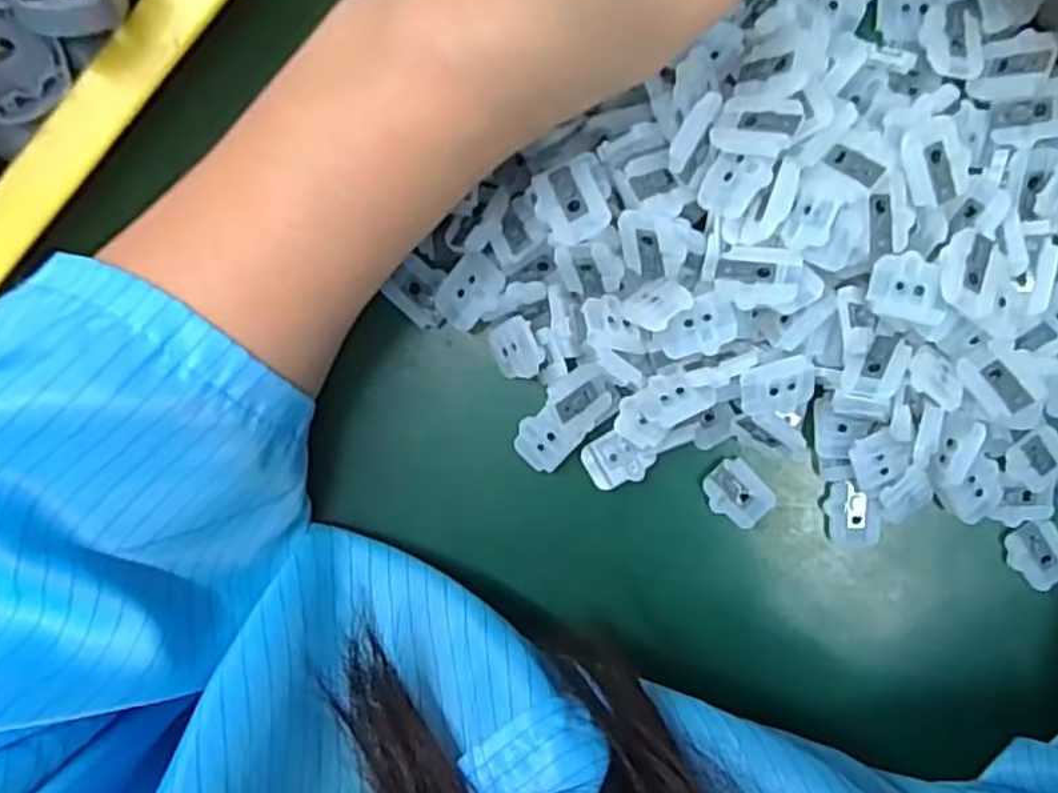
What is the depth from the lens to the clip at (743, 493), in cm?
25.0
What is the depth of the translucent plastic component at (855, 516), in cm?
25.0
